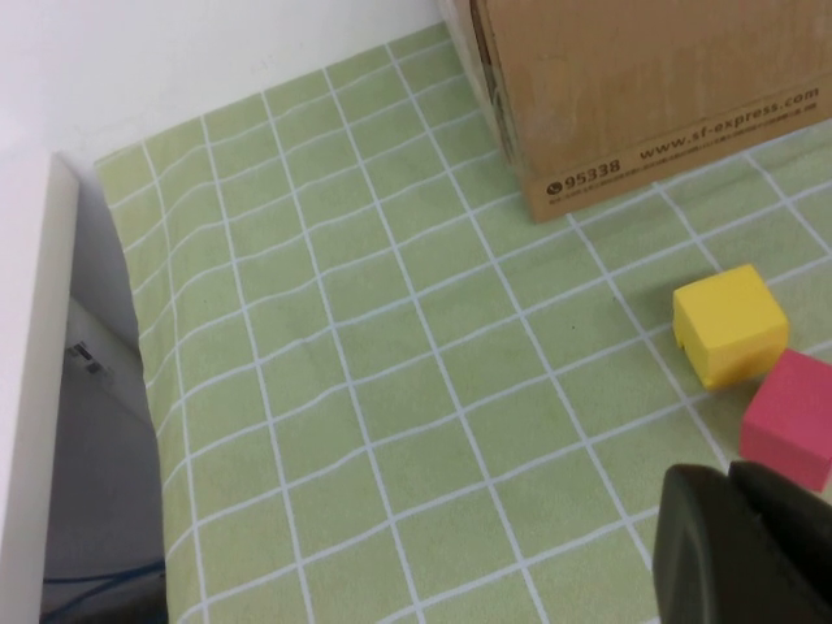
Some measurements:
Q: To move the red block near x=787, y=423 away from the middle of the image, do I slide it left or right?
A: right
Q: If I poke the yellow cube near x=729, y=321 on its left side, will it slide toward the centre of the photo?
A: no
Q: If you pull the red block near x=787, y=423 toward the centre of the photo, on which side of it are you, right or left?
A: left
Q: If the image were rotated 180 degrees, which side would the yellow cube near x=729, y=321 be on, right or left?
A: left
